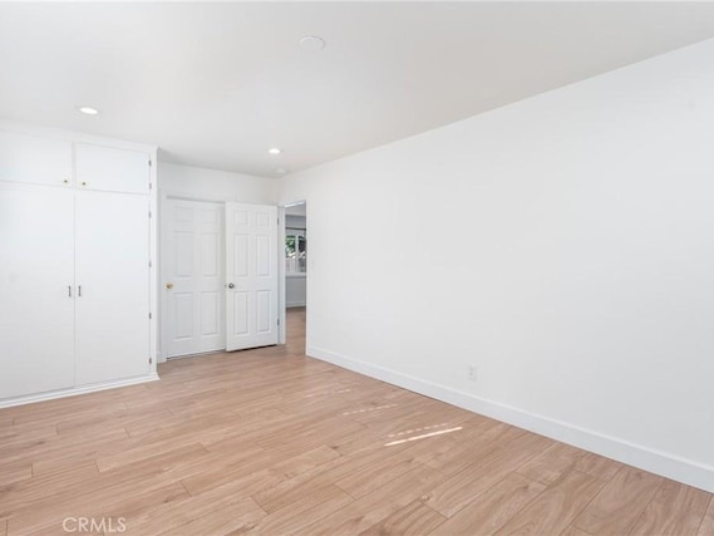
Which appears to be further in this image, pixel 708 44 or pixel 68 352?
pixel 68 352

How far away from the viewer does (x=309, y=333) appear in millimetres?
5282

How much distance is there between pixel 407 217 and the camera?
3959 millimetres

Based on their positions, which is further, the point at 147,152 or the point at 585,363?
the point at 147,152

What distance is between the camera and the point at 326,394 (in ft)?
12.3

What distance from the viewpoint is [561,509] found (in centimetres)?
208

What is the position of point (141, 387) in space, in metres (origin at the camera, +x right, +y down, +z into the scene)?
(-2.14, 1.18, 3.89)

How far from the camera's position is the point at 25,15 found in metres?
1.92

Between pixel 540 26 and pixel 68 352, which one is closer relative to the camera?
pixel 540 26

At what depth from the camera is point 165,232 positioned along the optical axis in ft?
16.2

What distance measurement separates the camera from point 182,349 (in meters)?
5.09

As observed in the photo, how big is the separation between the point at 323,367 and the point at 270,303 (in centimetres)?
151

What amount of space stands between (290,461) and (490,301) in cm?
193

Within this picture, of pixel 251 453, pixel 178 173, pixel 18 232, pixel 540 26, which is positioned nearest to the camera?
pixel 540 26

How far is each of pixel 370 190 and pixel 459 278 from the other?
1.48 meters

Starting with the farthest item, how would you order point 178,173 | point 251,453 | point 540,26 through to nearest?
point 178,173, point 251,453, point 540,26

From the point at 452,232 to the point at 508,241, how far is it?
0.54 metres

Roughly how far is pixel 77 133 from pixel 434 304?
368 cm

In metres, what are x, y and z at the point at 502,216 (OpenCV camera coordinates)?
(1.15, -0.41, 3.20)

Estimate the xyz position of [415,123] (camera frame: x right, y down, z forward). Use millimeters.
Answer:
(517, -1276, 3553)

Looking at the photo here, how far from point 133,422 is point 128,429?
14cm

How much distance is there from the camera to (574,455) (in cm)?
265

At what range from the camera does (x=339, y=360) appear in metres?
4.79
